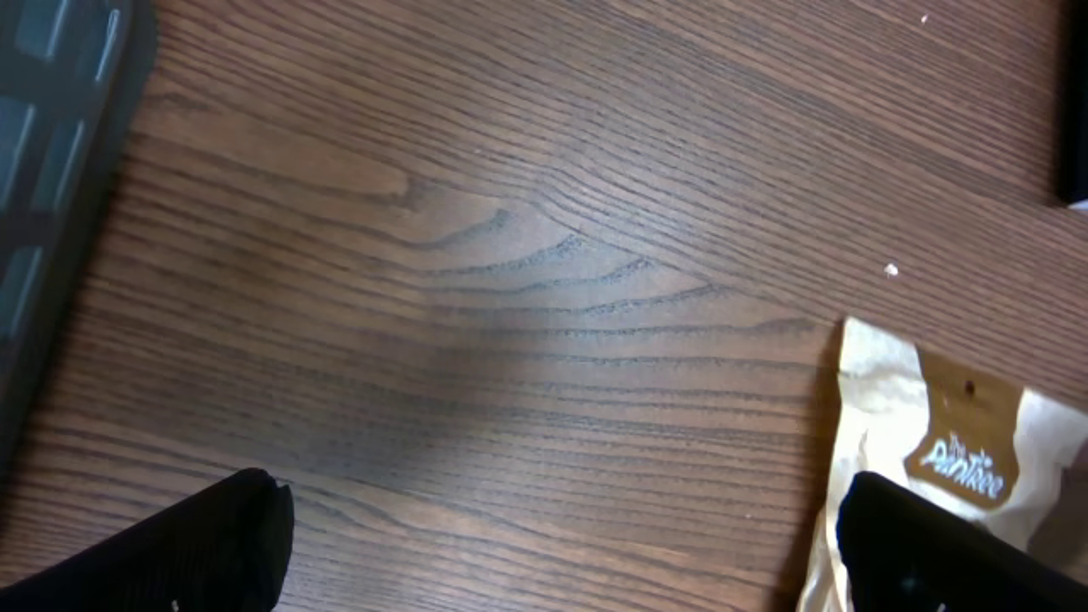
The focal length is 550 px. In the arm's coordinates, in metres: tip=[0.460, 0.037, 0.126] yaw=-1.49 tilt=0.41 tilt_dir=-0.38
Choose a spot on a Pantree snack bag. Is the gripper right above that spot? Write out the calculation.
Pantree snack bag: at (949, 430)
Going straight down, the gripper lands at: (481, 362)
Error right in the image: about 0.229 m
Error up in the image: about -0.042 m
Image right, in the arm's axes = (cos(yaw), sin(yaw)) = (cos(-1.49), sin(-1.49)) = (0.081, -0.997)
Image up, in the arm's axes = (-sin(yaw), cos(yaw)) = (0.997, 0.081)
Move = error right * image right + error up * image up = 0.229 * (0.081, -0.997) + (-0.042) * (0.997, 0.081) = (-0.023, -0.232) m
Goal = tip + move = (0.460, 0.037) + (-0.023, -0.232) = (0.437, -0.195) m
Distance to move = sqrt((-0.023)^2 + (-0.232)^2) = 0.233 m
Lined up (within 0.02 m)? 0.233 >= 0.02, so no
